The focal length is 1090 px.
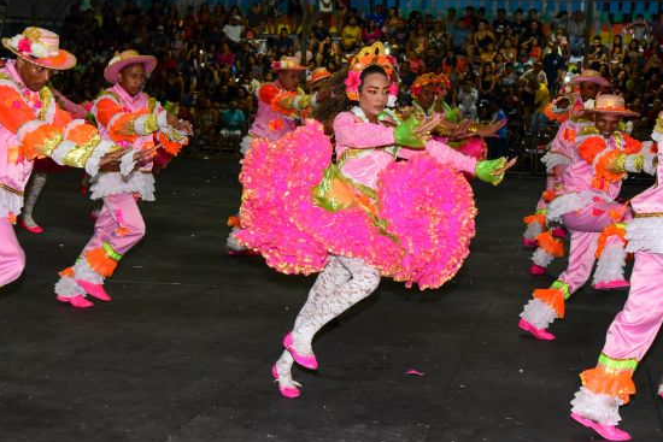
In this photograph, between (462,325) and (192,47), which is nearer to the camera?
(462,325)

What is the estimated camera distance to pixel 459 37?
72.7 ft

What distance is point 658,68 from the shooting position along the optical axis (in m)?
20.0

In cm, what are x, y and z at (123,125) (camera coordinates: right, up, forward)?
(-139, 64, 731)

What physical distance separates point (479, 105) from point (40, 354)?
14.4m

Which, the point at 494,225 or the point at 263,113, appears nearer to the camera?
the point at 263,113

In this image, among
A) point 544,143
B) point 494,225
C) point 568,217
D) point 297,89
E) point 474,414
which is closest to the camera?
point 474,414

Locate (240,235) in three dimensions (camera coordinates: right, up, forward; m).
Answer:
(-0.48, -0.08, 5.76)

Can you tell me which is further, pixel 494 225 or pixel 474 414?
pixel 494 225

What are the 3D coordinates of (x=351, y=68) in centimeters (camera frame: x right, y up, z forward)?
(10, 80, 573)

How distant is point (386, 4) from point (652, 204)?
60.9ft

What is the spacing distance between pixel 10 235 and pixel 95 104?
217 centimetres

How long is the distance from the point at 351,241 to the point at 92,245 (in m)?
2.90

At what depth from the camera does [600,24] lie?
73.3 ft

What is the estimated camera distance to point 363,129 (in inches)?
216

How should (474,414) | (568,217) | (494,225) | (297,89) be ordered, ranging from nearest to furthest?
(474,414) < (568,217) < (297,89) < (494,225)

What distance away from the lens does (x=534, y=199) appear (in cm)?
1556

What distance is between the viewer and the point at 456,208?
17.9ft

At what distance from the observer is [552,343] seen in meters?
6.96

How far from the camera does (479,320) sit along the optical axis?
7602 mm

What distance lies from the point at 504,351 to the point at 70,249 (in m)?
4.86

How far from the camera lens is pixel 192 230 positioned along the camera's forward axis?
11707mm

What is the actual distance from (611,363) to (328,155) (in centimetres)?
176
